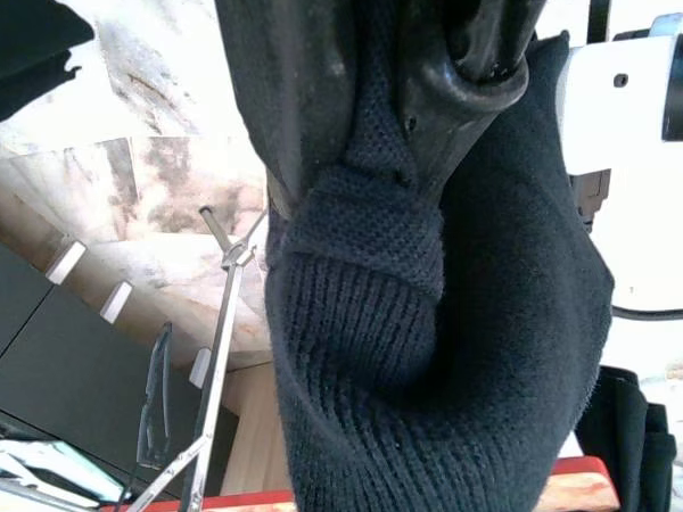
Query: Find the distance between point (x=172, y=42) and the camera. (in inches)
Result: 36.1
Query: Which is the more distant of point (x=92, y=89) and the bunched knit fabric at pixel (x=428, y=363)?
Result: point (x=92, y=89)
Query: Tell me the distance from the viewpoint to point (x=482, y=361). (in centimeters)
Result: 6.5
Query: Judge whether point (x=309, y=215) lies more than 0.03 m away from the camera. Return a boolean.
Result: True
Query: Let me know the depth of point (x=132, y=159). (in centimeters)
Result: 112.1
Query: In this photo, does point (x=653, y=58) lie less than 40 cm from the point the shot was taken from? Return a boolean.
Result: True
